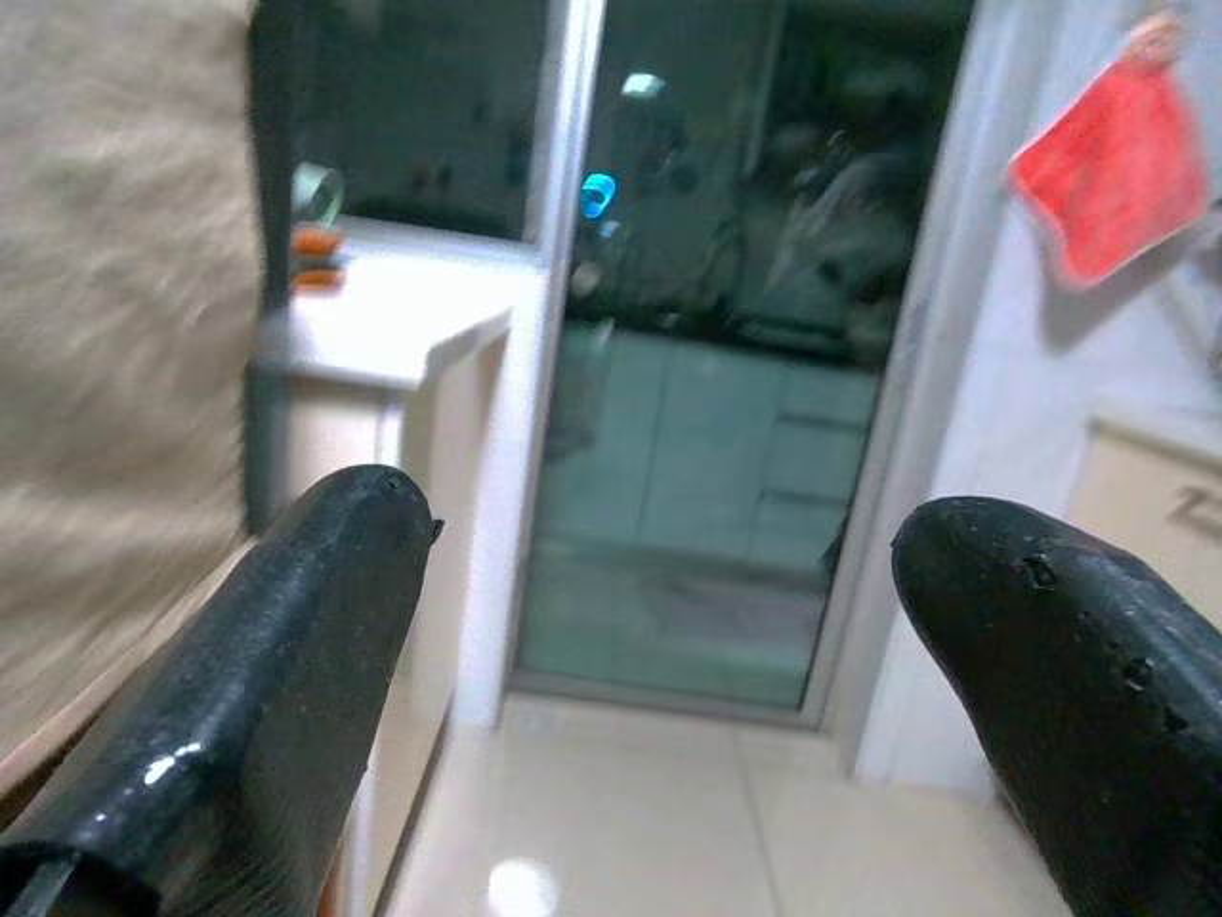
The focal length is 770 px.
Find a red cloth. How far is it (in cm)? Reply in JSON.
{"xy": [1114, 165], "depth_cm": 91.5}
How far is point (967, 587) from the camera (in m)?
0.085
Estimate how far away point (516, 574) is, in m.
1.209
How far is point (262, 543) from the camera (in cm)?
7.6
